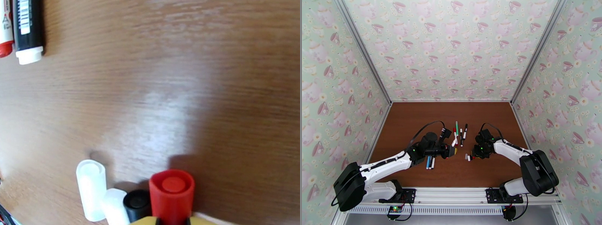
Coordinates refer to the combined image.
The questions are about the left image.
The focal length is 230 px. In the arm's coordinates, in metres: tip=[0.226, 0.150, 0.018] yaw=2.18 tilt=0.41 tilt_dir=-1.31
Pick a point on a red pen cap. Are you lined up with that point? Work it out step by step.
Red pen cap: pixel (171, 196)
Going straight down, the gripper lands at: (183, 221)
Offset right in the picture ≈ -0.003 m
Offset up in the picture ≈ 0.018 m
Picture right, in the arm's axes = (cos(yaw), sin(yaw)) = (cos(2.18), sin(2.18)) = (-0.572, 0.820)
Picture up, in the arm's axes = (-sin(yaw), cos(yaw)) = (-0.820, -0.572)
Move = offset right * picture right + offset up * picture up = -0.003 * (-0.572, 0.820) + 0.018 * (-0.820, -0.572) = (-0.013, -0.013) m
Target = tip + move = (0.226, 0.150) + (-0.013, -0.013) = (0.213, 0.137) m
Length of the move = sqrt((-0.013)^2 + (-0.013)^2) = 0.018 m
Lined up (within 0.02 m)? 0.018 < 0.02, so yes
